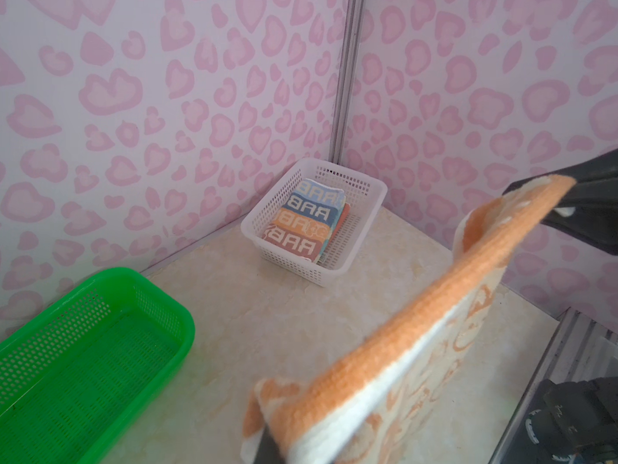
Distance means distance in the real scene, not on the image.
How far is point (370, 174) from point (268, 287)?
0.509 meters

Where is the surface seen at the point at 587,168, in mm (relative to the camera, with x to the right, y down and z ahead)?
(150, -32, 169)

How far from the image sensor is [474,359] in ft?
1.972

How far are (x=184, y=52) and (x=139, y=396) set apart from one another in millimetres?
561

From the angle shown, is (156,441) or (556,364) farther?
(556,364)

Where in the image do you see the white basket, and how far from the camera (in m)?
[286,253], 0.618 m

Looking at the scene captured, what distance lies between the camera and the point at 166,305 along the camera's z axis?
53.1 cm

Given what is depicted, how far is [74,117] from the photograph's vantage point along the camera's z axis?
471 millimetres

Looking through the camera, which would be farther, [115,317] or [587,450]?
[115,317]

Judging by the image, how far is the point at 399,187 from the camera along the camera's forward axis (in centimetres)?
91.3

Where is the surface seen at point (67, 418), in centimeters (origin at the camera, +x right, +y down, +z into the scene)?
(-41.3, 29.8, 46.6)

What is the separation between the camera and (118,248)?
0.631 meters

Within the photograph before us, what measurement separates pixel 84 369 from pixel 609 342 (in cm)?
105.5

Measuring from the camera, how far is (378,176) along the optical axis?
3.132ft

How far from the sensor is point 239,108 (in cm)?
68.7

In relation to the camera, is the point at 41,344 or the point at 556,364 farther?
the point at 556,364

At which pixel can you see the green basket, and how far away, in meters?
[64,364], 0.519 meters

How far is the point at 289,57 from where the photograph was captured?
0.718 m

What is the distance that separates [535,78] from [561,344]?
501 millimetres
